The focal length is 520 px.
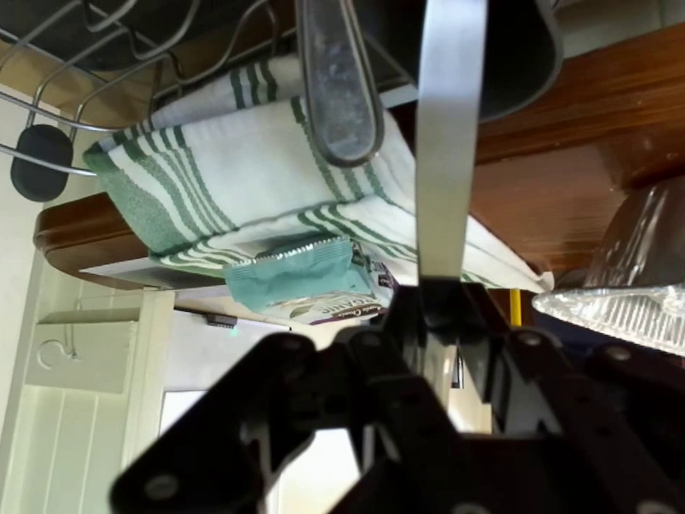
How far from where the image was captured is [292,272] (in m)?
0.326

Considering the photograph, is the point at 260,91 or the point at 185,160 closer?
the point at 260,91

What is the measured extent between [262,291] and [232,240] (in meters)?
0.045

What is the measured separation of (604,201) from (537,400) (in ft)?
0.780

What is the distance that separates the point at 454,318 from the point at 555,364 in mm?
48

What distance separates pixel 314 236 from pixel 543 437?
9.85 inches

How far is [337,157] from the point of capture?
6.47 inches

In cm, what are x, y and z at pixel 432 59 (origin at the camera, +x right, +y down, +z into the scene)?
(2.2, -4.9, 13.0)

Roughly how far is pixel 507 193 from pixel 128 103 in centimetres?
30.2

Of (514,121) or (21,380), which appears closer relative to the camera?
(514,121)

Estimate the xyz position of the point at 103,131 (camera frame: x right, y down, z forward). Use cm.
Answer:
(-18.3, -9.6, 40.0)

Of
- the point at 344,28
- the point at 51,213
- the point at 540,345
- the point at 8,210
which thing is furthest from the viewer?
the point at 8,210

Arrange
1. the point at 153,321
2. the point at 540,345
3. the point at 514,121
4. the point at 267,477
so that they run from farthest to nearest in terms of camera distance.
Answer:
the point at 153,321 > the point at 514,121 > the point at 540,345 > the point at 267,477

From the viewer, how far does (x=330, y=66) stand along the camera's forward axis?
0.154 m

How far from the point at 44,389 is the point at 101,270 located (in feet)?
0.983

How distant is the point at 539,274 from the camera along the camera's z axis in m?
0.477

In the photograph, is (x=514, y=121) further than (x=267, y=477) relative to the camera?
Yes

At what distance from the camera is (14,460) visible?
75.9 centimetres

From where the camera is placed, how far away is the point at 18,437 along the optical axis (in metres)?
0.766

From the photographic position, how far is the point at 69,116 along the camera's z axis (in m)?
0.420

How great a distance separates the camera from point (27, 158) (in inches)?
14.47

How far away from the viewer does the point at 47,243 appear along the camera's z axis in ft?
1.634

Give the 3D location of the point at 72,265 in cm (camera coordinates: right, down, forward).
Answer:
(-29.2, 1.0, 56.3)
